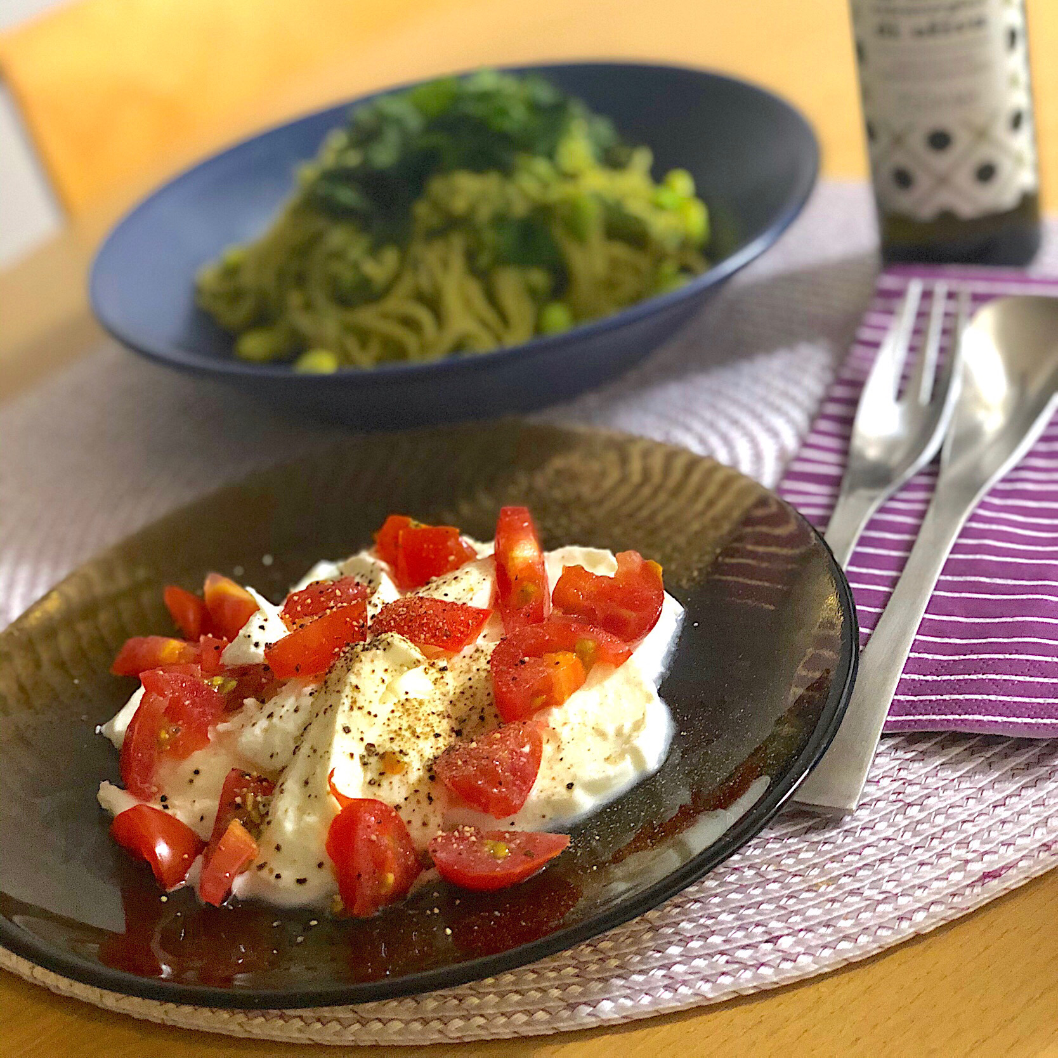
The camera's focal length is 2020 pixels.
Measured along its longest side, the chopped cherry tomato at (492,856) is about 0.026m.
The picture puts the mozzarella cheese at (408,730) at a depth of 0.420m.
